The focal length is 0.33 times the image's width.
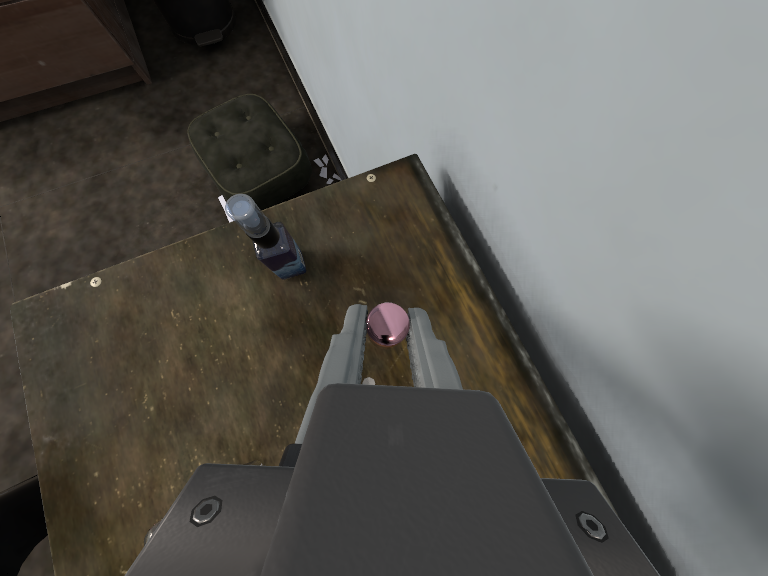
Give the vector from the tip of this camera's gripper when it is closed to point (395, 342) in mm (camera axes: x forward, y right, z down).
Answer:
(-23, 4, 10)

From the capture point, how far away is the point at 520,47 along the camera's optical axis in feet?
0.535

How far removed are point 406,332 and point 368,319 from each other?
21mm

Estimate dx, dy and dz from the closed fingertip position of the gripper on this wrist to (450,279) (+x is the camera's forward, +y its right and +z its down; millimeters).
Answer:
(80, 57, -26)

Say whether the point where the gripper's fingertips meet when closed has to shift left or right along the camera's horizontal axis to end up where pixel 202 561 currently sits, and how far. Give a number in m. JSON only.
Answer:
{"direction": "left", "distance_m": 0.029}

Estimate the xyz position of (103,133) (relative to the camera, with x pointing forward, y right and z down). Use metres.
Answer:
(0.949, -0.955, -0.526)

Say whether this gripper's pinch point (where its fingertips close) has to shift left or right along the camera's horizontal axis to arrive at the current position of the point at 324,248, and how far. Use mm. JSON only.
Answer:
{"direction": "left", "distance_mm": 55}

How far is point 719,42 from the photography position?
0.095m

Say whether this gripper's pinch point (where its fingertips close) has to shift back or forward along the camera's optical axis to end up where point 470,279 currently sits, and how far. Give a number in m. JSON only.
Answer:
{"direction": "forward", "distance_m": 0.081}

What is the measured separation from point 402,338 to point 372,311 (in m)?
0.021

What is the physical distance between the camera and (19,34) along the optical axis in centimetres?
76.2

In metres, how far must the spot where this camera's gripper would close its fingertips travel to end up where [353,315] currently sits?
0.027

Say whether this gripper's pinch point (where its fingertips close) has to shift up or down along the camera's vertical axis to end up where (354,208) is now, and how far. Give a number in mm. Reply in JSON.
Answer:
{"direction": "up", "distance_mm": 93}

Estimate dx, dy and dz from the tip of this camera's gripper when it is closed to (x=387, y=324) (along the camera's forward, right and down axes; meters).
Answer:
(-0.022, 0.000, 0.000)

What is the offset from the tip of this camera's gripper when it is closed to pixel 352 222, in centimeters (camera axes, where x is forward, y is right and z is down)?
(8.9, -3.1, -7.9)

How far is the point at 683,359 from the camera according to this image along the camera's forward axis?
149mm

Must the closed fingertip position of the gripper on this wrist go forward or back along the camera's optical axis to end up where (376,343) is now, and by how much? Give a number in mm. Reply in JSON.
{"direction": "back", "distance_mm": 19}

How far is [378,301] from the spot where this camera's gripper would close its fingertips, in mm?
73

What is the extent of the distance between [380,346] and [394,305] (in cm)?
2.5

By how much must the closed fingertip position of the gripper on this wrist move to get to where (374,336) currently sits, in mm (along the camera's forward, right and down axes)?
(-23, -7, 7)
